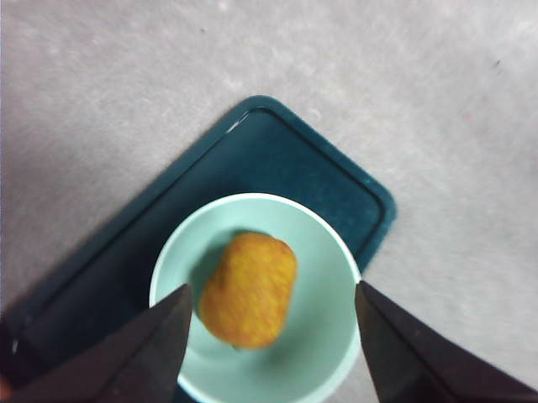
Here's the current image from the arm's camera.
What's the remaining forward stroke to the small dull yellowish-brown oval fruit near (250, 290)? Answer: The small dull yellowish-brown oval fruit near (250, 290): 0.087 meters.
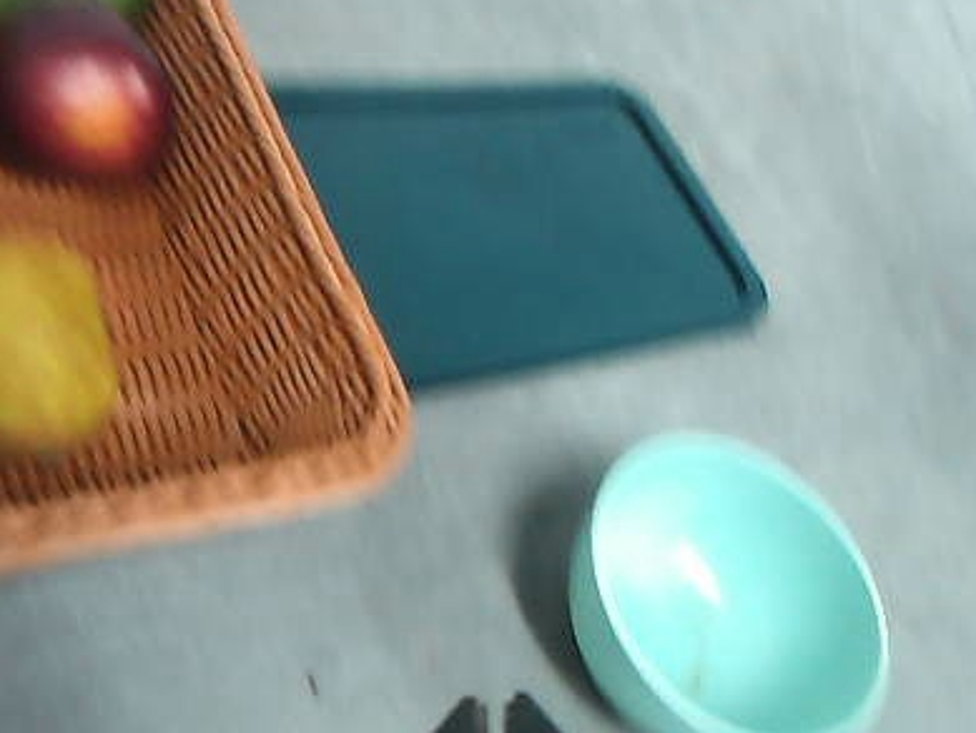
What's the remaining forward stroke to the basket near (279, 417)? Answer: The basket near (279, 417): 0.260 meters.
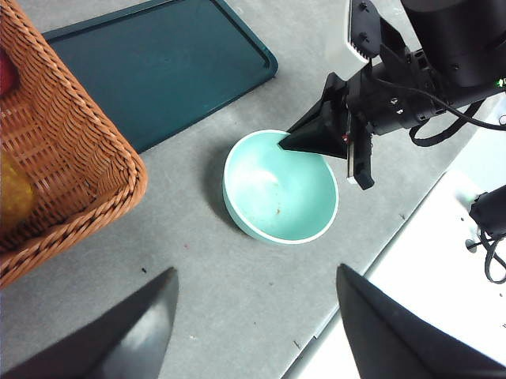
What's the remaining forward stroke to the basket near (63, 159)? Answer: The basket near (63, 159): 0.210 meters.
